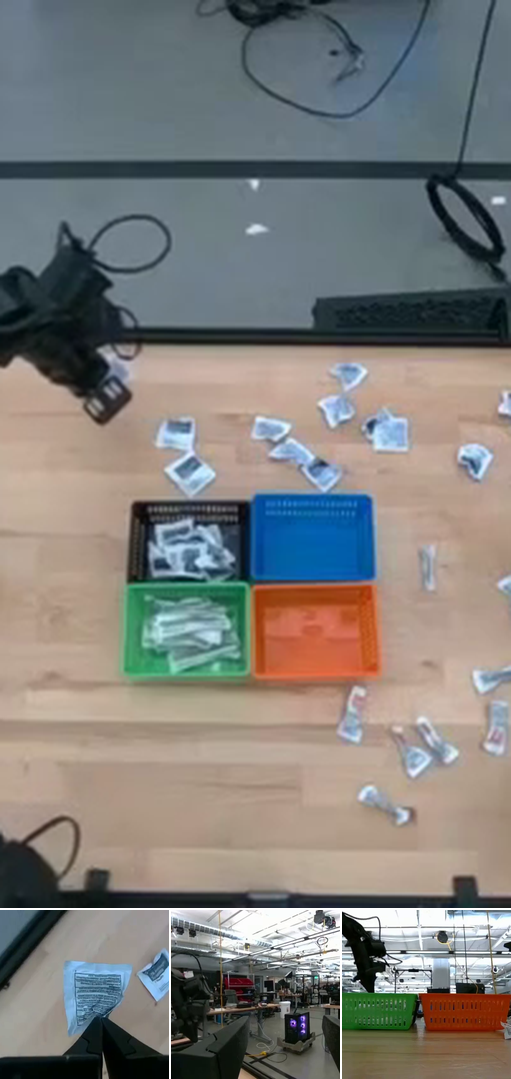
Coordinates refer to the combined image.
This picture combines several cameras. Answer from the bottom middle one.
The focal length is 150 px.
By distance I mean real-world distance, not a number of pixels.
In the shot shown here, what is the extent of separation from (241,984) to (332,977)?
9.341 feet

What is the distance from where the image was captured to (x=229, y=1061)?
71 mm

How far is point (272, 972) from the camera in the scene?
16.226 feet

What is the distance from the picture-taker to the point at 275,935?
4315 mm

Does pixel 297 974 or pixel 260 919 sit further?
pixel 297 974

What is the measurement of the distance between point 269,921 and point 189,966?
2644 millimetres

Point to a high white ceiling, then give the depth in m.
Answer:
(260,928), 3.987 m

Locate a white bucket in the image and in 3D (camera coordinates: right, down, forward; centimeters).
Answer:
(285, 1009), at (78.6, 38.7, 393.3)

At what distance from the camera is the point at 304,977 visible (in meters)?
4.674

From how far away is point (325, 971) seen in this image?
185.50 inches

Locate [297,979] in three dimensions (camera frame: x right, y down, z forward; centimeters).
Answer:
(137.2, -47.5, 479.3)

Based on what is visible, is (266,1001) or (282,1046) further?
(266,1001)

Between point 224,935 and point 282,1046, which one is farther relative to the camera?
point 224,935

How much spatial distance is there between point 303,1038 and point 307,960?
3110mm

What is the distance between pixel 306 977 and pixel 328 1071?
3.405m

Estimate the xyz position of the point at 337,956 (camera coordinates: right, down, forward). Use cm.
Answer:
(256.3, -117.8, 449.1)

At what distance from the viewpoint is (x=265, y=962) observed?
4.945 m

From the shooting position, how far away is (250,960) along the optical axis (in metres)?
4.943

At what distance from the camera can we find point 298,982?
15.709 feet
